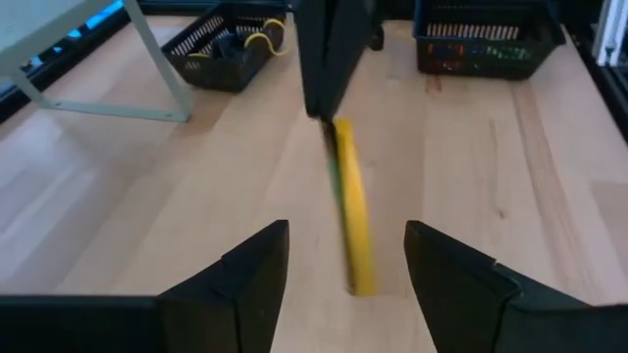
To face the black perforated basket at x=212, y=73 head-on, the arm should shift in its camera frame up.
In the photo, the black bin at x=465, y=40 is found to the right of the gripper.
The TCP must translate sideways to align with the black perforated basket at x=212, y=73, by 14.0 cm left.
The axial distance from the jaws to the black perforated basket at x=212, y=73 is 31.3 cm.
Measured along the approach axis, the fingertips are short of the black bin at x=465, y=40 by 29.2 cm.
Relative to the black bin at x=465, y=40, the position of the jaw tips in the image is lower.
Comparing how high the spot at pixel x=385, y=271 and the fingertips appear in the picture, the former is lower.
